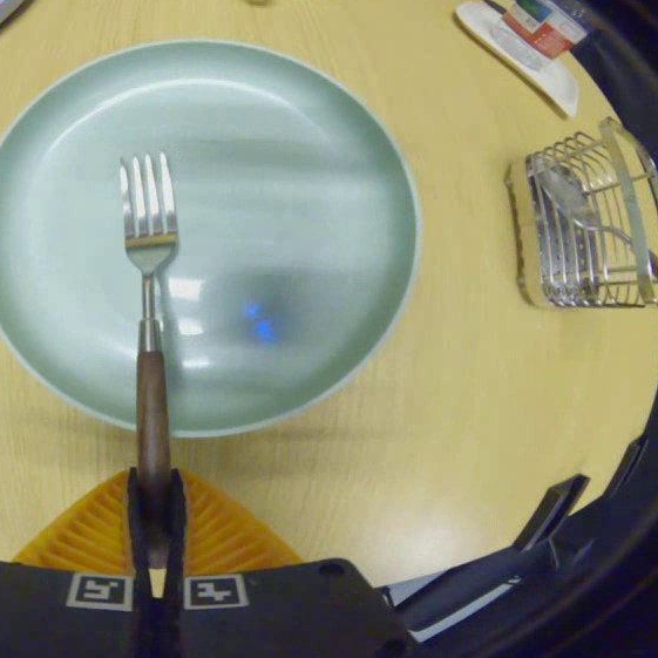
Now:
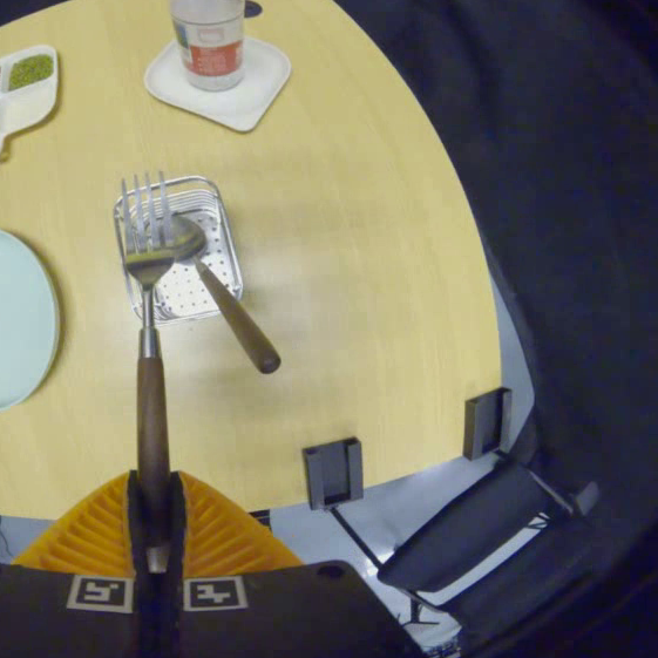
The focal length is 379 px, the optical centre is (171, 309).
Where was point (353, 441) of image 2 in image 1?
[581, 479]
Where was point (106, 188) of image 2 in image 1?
[442, 91]
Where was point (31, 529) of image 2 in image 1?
out of view
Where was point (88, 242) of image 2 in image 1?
[431, 146]
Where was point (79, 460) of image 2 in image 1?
[309, 529]
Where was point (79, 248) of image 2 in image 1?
[417, 148]
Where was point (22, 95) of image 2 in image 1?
out of view
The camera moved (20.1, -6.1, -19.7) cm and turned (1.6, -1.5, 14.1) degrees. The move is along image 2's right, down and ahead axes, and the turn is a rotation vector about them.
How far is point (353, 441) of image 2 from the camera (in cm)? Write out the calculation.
Match in image 1: (581, 479)
Lens distortion: too large to triangulate
Depth ≈ 29.1 cm
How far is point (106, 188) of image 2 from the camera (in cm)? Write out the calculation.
Match in image 1: (442, 91)
Lens distortion: too large to triangulate
Depth ≈ 35.1 cm
